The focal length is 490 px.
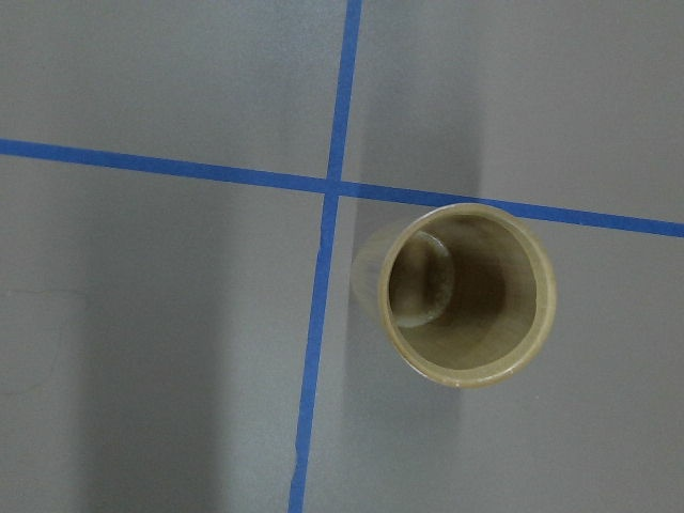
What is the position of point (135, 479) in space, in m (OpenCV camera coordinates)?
(-0.141, 0.152, 0.333)

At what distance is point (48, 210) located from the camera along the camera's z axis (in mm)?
324

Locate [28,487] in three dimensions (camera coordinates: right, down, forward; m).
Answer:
(-0.210, 0.155, 0.328)

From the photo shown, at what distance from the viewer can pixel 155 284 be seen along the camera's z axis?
0.331 metres

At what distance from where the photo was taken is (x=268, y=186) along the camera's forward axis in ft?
1.102

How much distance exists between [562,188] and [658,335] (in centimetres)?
13.1

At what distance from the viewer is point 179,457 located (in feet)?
1.101

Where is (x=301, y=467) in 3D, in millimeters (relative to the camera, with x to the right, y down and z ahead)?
(-29, 148, 343)

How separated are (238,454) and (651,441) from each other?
0.989 ft

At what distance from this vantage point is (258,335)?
33.8cm

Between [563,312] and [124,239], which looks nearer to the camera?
[124,239]

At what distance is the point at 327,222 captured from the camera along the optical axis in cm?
34.0

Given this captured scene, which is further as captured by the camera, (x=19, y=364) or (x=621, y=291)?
(x=621, y=291)

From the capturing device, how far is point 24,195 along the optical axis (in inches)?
12.68

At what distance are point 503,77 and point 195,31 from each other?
21.4 centimetres

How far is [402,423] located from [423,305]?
8.6cm

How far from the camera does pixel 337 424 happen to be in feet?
1.131

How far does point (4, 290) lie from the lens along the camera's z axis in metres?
0.323

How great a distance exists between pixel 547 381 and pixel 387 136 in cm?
21.0
